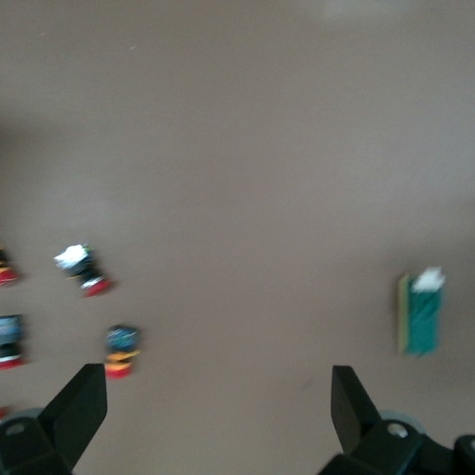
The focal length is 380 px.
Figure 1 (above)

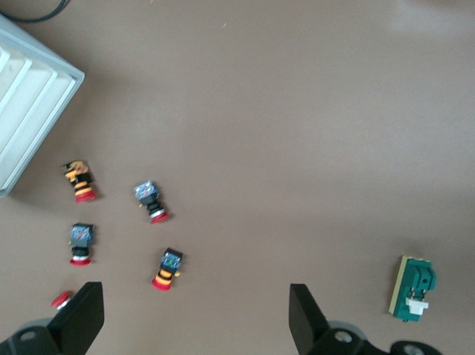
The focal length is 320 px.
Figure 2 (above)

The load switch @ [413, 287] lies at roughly 584mm from the camera.
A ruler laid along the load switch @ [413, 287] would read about 126mm.
